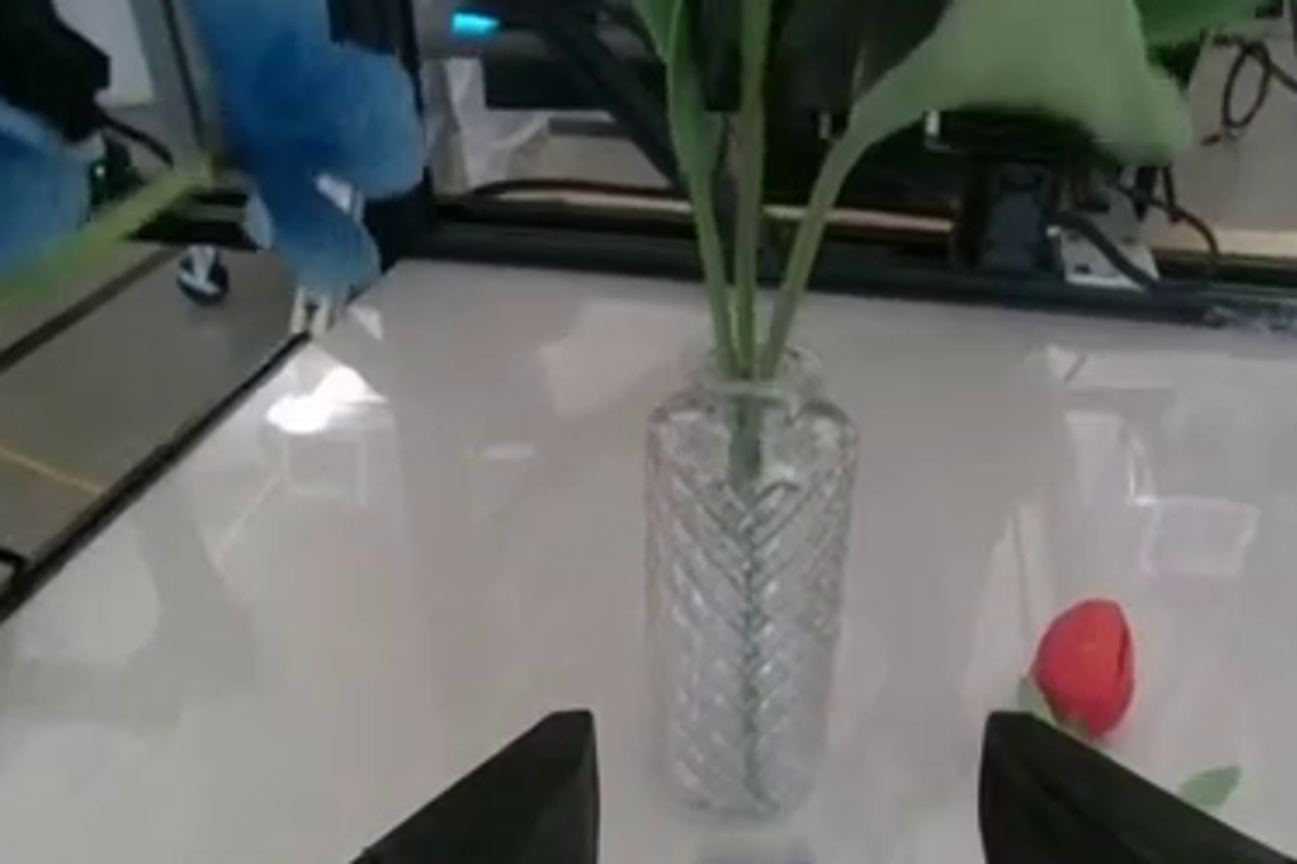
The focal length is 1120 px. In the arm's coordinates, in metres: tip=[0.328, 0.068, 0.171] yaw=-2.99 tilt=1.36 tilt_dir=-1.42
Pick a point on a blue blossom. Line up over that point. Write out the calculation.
Blue blossom: at (313, 98)
Where the gripper would land: below the picture
Offset right in the picture ≈ -0.051 m
Offset up in the picture ≈ 0.046 m
Picture right, in the arm's axes = (cos(yaw), sin(yaw)) = (cos(-2.99), sin(-2.99)) = (-0.989, -0.151)
Picture up, in the arm's axes = (-sin(yaw), cos(yaw)) = (0.151, -0.989)
Move = offset right · picture right + offset up · picture up = -0.051 · (-0.989, -0.151) + 0.046 · (0.151, -0.989) = (0.057, -0.038) m
New position = tip + move = (0.328, 0.068) + (0.057, -0.038) = (0.385, 0.030) m
Distance to move = √(0.057² + (-0.038)²) = 0.069 m
Lined up already (within 0.02 m)? 0.069 ≥ 0.02, so no
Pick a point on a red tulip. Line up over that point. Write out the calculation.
Red tulip: at (1083, 654)
Where the gripper would land: below the picture
Offset right in the picture ≈ 0.111 m
Offset up in the picture ≈ 0.199 m
Picture right, in the arm's axes = (cos(yaw), sin(yaw)) = (cos(-2.99), sin(-2.99)) = (-0.989, -0.151)
Picture up, in the arm's axes = (-sin(yaw), cos(yaw)) = (0.151, -0.989)
Move = offset right · picture right + offset up · picture up = 0.111 · (-0.989, -0.151) + 0.199 · (0.151, -0.989) = (-0.080, -0.214) m
New position = tip + move = (0.328, 0.068) + (-0.080, -0.214) = (0.248, -0.146) m
Distance to move = √((-0.080)² + (-0.214)²) = 0.228 m
Lined up already (within 0.02 m)? 0.228 ≥ 0.02, so no
